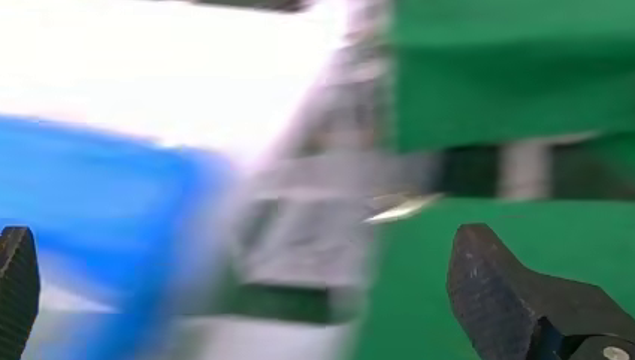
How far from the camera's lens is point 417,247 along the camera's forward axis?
790 millimetres

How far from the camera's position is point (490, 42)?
135.6 centimetres

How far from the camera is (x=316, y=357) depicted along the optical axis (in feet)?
2.659

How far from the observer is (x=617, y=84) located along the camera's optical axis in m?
1.384

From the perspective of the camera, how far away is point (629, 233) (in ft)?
2.542

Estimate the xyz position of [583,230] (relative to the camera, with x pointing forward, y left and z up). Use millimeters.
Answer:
(789, -290, -58)

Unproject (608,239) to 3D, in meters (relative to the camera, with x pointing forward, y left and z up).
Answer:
(0.771, -0.309, -0.066)

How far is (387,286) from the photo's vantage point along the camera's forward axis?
0.736m

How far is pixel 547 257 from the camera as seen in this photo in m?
0.754

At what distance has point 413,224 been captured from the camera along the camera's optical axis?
0.829 metres

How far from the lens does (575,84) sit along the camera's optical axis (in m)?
1.393

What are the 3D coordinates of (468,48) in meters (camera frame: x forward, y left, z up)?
(1.365, -0.287, 0.258)
